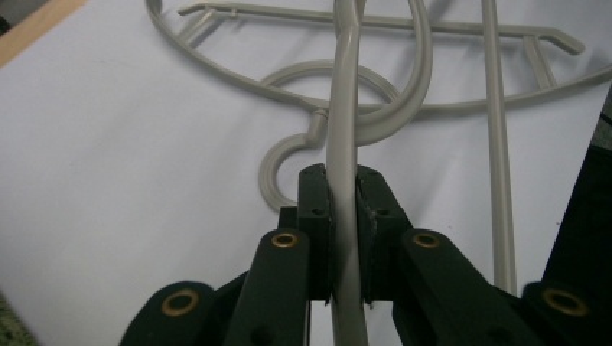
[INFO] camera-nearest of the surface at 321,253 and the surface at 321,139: surface at 321,253
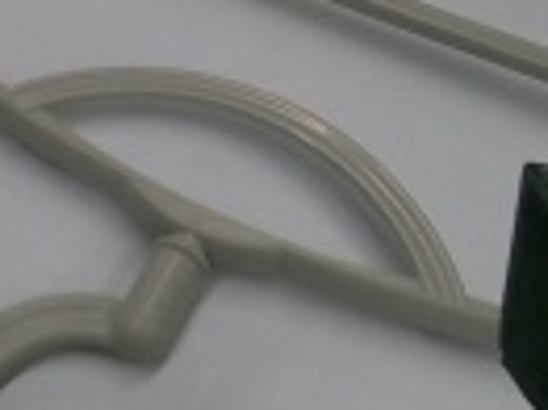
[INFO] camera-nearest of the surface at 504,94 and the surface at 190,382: surface at 190,382
